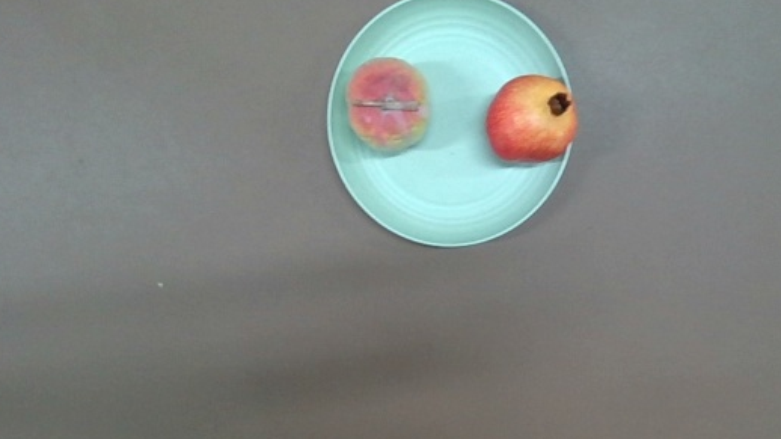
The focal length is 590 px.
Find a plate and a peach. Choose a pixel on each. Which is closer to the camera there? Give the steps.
Plate: pixel (445, 193), depth ~ 56.6 cm
Peach: pixel (388, 100), depth ~ 49.3 cm
Comparison: 49.3 < 56.6
Closer: peach
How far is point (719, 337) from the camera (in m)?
0.59
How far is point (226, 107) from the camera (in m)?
0.56
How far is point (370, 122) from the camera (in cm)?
50.0
